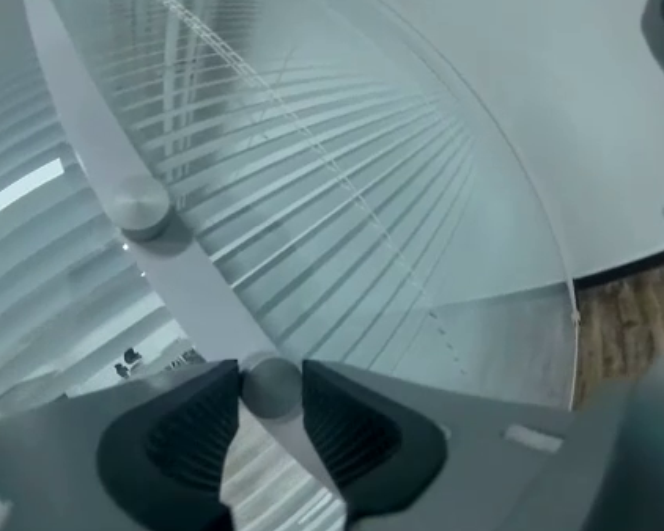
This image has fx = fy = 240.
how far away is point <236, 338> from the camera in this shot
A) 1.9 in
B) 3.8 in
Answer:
B
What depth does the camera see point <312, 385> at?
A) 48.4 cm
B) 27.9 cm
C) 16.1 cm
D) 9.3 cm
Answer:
D
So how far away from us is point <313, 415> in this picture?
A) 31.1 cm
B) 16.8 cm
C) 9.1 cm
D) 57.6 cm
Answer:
C
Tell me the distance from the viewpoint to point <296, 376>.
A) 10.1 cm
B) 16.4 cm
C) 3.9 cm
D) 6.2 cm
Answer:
A
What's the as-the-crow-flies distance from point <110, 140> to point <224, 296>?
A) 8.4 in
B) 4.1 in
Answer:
B
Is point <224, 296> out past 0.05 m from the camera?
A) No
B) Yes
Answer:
B
